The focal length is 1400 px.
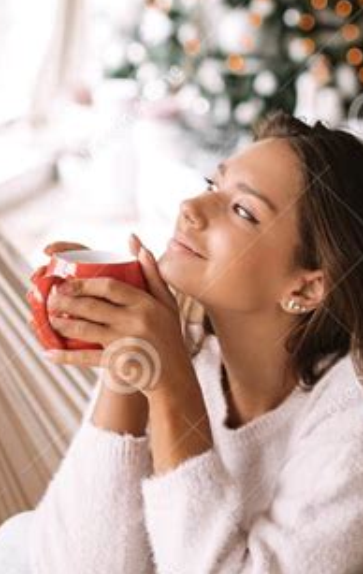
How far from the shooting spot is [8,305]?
1.39 meters

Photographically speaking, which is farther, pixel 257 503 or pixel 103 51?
pixel 103 51

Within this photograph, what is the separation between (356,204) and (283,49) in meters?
2.73

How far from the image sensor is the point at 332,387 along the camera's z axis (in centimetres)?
113

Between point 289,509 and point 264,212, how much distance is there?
0.24 m

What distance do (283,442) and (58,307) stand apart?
24 centimetres

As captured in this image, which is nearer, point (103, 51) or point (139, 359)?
point (139, 359)

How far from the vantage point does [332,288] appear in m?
1.13

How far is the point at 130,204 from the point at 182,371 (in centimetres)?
277

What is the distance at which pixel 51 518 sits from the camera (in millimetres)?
1140

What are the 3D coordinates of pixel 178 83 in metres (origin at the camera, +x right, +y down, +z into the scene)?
(-0.01, -0.55, 3.81)

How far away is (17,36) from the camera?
397 cm

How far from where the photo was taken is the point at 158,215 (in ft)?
7.84

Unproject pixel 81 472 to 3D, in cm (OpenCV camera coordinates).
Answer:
(-8, 15, 112)

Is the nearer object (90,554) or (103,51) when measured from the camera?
(90,554)

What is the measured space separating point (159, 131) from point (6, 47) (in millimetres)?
658

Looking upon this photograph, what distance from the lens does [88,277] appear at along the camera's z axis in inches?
41.5

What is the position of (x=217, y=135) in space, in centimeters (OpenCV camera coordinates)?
(9, -39, 357)

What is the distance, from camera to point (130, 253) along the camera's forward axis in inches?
43.2

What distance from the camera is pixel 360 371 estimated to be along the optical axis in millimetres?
1120

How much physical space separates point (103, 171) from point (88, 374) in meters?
2.31
